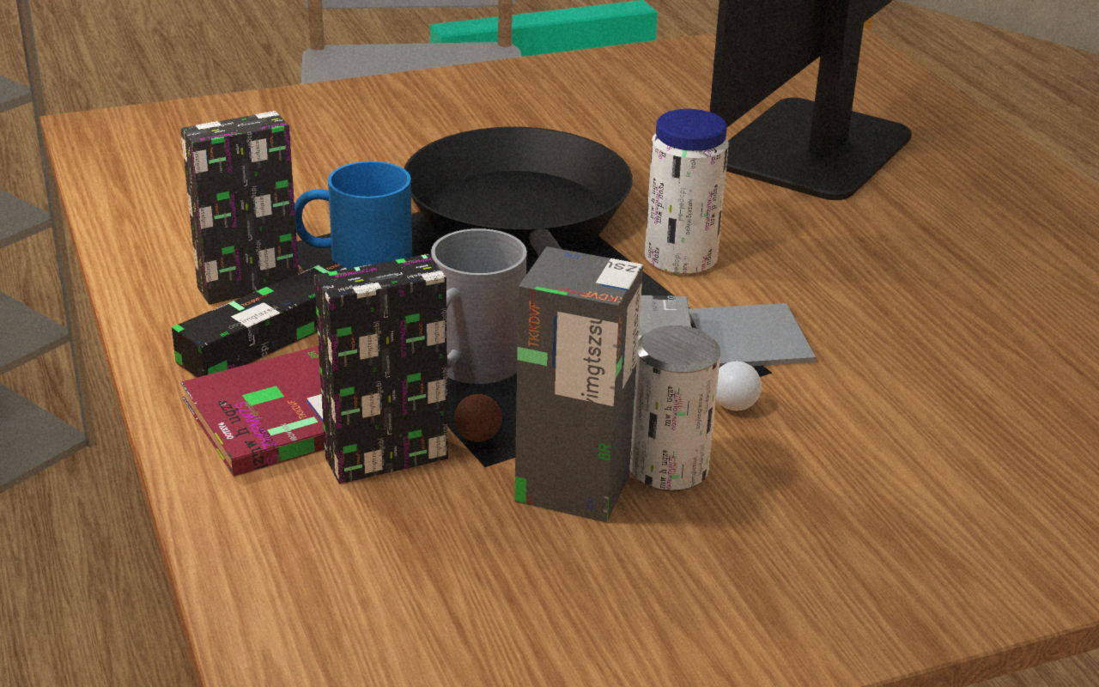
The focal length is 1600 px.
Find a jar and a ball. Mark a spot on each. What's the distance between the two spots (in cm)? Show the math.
Jar: pixel (686, 191), depth ≈ 153.6 cm
Ball: pixel (737, 386), depth ≈ 136.6 cm
Difference across the image ≈ 18.4 cm
Depth difference = 153.6 - 136.6 = 17.0 cm
Total distance = √(difference across the image² + depth difference²) = √(18.4² + 17.0²) = 25.1 cm
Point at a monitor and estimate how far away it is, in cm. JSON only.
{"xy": [787, 128], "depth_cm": 187.2}
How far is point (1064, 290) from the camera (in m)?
1.586
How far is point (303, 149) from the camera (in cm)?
181.2
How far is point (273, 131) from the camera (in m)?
1.463
